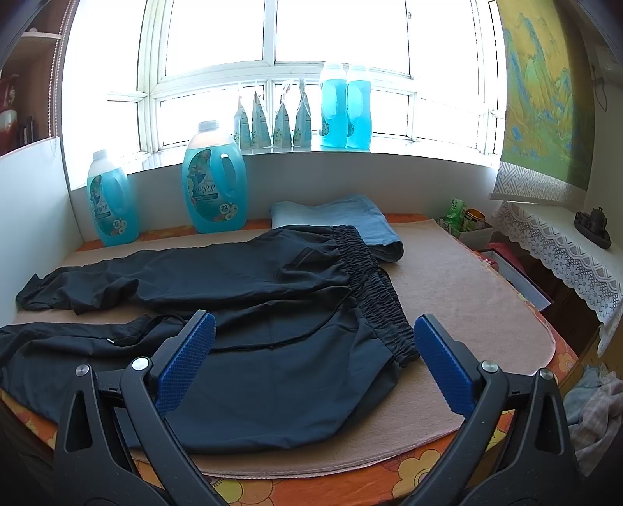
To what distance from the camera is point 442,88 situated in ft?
3.916

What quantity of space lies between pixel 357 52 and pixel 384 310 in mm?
1496

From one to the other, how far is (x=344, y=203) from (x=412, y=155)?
274 millimetres

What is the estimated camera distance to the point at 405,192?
2.303 ft

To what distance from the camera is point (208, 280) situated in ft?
1.258

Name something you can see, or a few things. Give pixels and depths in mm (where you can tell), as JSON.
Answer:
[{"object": "elastic waistband", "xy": [378, 296], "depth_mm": 331}, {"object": "folded blue garment", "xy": [351, 217], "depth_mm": 558}, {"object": "tan mat", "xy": [467, 280], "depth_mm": 415}, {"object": "lace-covered shelf", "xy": [565, 252]}]

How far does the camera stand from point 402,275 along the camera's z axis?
43.4 cm

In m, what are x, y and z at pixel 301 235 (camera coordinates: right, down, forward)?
(-0.021, -0.021, 0.464)

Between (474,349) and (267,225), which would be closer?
(474,349)

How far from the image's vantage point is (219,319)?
0.303m

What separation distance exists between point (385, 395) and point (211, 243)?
1.574 ft

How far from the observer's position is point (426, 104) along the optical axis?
1.289 metres

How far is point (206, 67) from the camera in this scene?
96.7cm

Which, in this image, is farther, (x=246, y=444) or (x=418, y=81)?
(x=418, y=81)

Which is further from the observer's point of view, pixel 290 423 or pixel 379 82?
pixel 379 82

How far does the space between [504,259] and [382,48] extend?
1.392 meters

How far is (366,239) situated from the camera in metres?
0.460

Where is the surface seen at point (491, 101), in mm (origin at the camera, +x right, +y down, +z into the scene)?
(1398, -1134, 1222)
